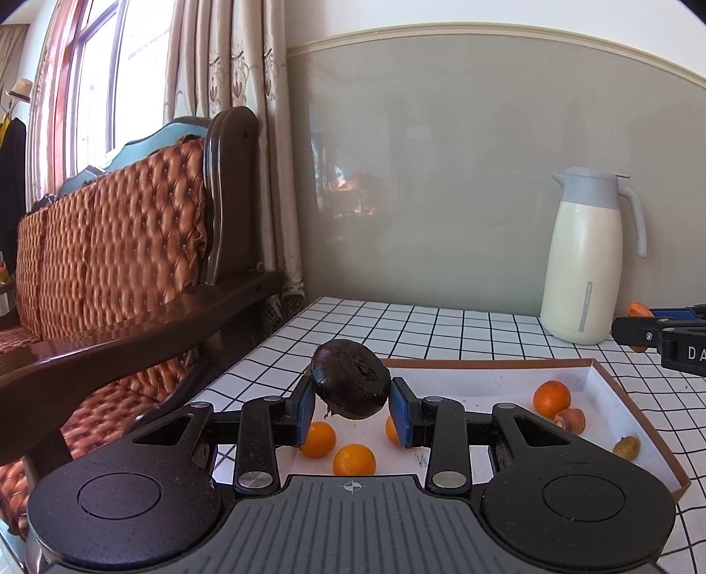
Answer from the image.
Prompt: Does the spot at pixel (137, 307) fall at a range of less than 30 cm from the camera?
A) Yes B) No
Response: B

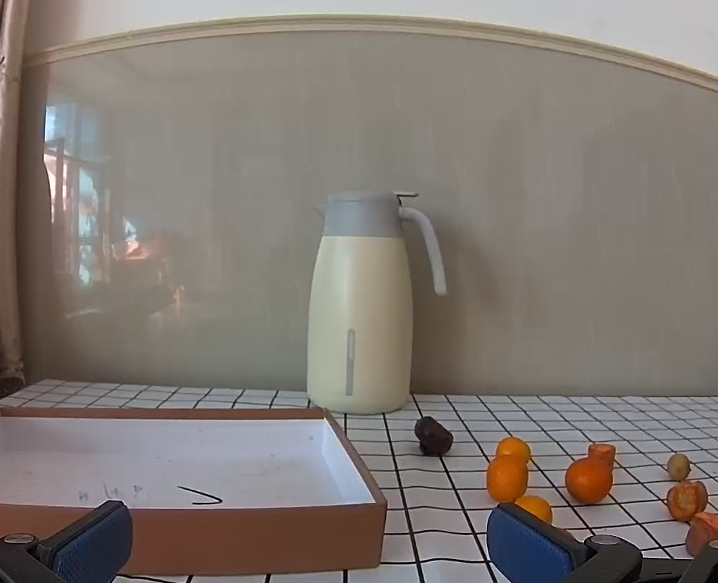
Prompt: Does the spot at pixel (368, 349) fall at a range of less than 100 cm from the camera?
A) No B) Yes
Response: B

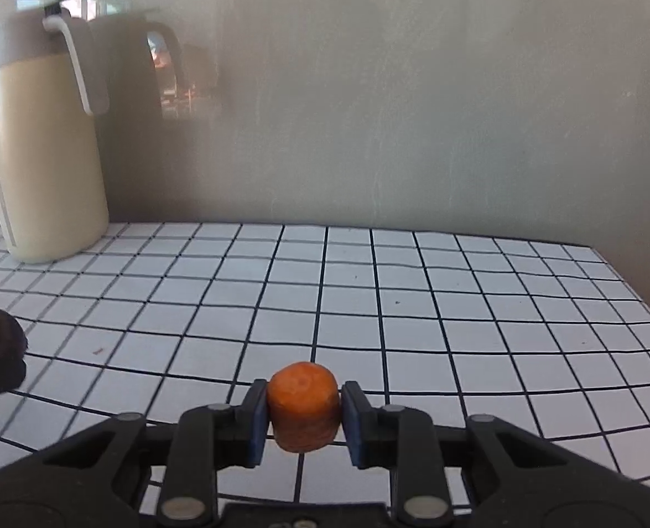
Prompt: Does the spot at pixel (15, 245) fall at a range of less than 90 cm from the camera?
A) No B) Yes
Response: B

